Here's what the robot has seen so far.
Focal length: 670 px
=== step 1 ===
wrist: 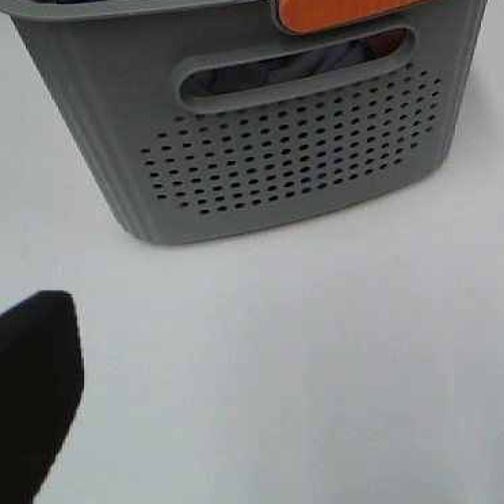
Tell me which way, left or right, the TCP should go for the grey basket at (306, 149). left
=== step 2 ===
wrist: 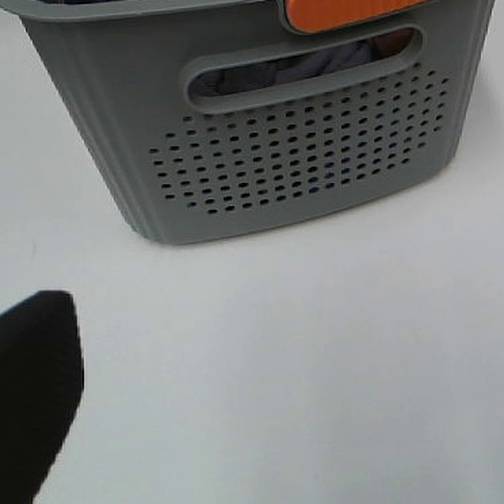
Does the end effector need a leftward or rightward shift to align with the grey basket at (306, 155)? left
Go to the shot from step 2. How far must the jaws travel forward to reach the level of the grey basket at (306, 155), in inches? approx. 9.9 inches
